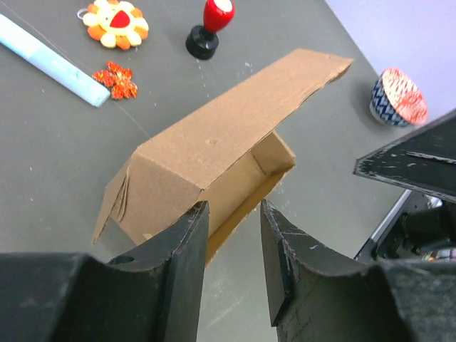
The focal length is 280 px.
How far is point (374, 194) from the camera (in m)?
0.443
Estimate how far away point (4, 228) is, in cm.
21.7
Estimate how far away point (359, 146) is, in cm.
47.2
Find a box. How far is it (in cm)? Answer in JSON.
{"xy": [224, 157], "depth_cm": 13.8}
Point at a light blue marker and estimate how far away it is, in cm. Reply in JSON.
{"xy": [15, 38], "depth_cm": 25.5}
